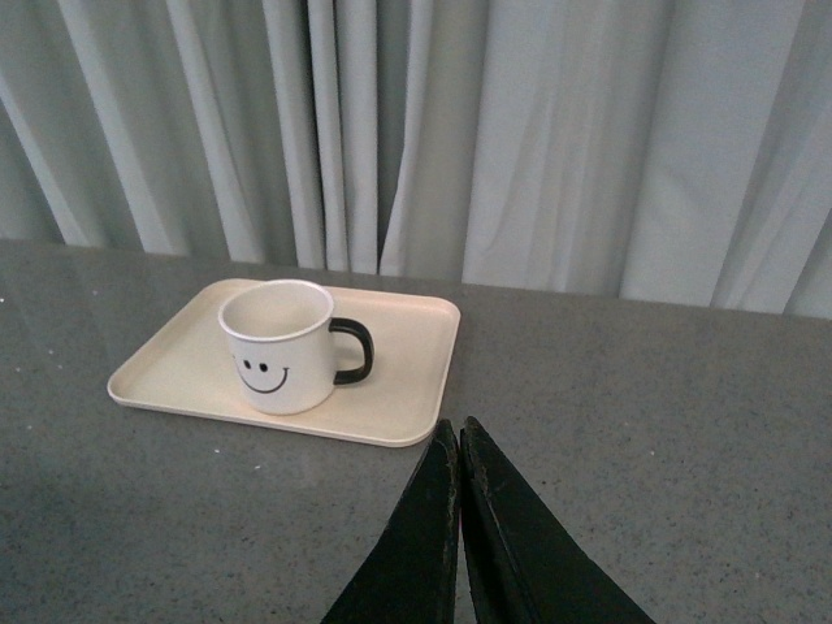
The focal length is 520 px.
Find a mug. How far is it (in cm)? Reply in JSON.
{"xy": [278, 324], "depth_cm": 47.6}
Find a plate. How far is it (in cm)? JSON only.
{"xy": [183, 373], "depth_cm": 50.1}
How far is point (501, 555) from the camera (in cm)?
6.8
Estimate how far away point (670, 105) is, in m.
0.49
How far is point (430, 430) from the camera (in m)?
0.43
